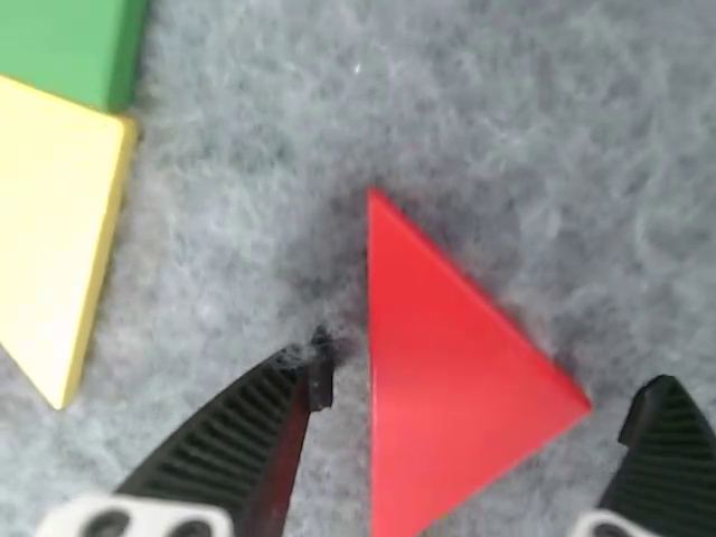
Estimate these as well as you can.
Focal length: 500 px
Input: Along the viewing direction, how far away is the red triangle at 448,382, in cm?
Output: 11 centimetres
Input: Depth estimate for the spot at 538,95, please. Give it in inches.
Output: 4 inches
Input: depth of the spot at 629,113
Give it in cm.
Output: 10 centimetres
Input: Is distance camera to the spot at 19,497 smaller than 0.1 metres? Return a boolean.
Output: false
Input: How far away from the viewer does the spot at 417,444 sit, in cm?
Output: 12 centimetres
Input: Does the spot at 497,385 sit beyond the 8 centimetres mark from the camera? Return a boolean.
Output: true
